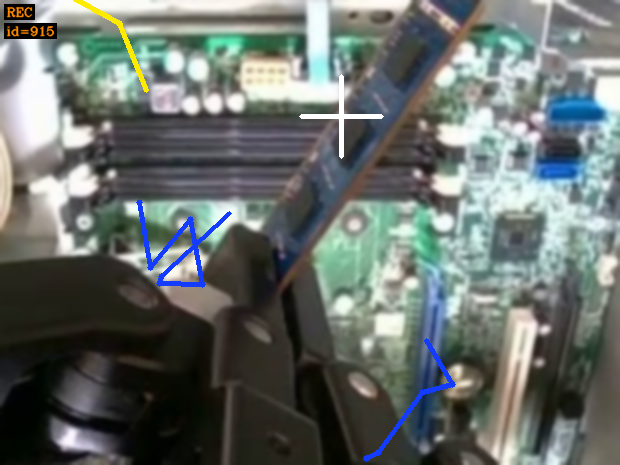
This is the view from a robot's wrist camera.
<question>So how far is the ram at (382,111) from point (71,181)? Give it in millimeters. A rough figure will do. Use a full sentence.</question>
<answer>The distance from the ram at (382,111) to point (71,181) is 220 millimeters.</answer>
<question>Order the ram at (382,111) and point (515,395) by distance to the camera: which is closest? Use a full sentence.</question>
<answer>Comparing the ram at (382,111) with point (515,395), the nearer to the camera is the ram at (382,111).</answer>
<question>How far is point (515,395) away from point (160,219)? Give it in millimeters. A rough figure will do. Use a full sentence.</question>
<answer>Point (160,219) lies at a distance from point (515,395) of about 186 millimeters.</answer>
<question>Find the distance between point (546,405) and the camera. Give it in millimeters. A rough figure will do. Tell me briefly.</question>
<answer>From the lens, point (546,405) is about 408 millimeters away.</answer>
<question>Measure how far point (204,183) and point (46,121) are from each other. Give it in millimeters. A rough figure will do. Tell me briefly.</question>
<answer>The 3D distance between point (204,183) and point (46,121) comes to 73 millimeters.</answer>
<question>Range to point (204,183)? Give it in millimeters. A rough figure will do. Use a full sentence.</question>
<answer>From the viewpoint of this photo, point (204,183) is 347 millimeters away.</answer>
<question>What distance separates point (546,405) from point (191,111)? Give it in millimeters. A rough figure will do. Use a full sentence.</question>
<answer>Taking depth into account, point (546,405) and point (191,111) are 225 millimeters apart.</answer>
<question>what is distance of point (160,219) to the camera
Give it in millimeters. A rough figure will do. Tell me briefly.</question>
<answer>Point (160,219) is at a depth of 359 millimeters.</answer>
